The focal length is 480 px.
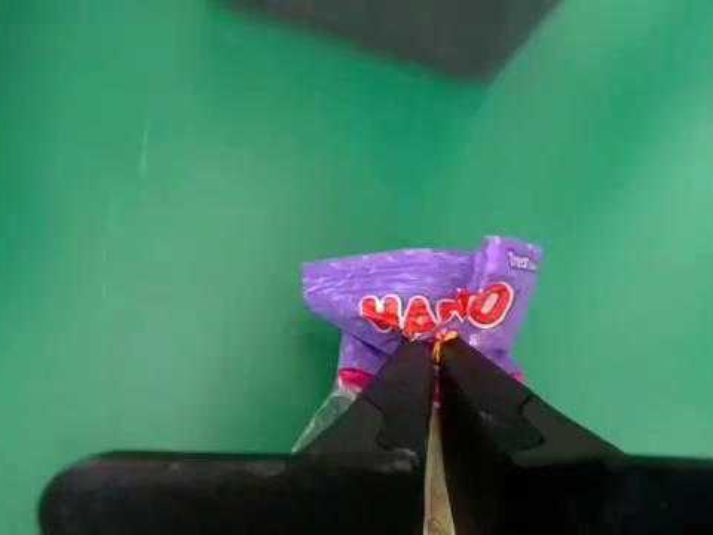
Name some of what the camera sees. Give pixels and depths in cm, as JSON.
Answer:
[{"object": "green worktop", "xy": [110, 283], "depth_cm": 13.2}, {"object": "purple crinkly candy wrapper", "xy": [425, 309], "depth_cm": 10.6}]

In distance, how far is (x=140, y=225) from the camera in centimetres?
14.0

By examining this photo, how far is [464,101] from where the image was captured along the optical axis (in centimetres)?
18.1

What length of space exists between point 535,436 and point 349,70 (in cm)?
15.0

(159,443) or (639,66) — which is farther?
(639,66)

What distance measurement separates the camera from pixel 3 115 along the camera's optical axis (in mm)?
143

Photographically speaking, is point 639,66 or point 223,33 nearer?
point 223,33

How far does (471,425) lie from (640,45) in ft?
0.73

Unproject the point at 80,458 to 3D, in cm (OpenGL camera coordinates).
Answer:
(-6.7, -4.6, -11.7)

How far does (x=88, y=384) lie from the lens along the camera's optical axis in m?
0.12

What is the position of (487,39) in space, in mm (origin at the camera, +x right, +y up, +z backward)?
(53, 92, -192)

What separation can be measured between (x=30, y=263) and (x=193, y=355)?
5.0 cm

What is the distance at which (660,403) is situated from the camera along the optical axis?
15.4 centimetres

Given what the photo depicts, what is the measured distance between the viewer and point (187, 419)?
12.5 centimetres

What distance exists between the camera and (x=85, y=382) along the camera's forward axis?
0.12 m

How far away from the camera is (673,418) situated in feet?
0.50

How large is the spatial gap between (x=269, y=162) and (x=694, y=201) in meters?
0.17

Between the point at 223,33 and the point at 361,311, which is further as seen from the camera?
the point at 223,33
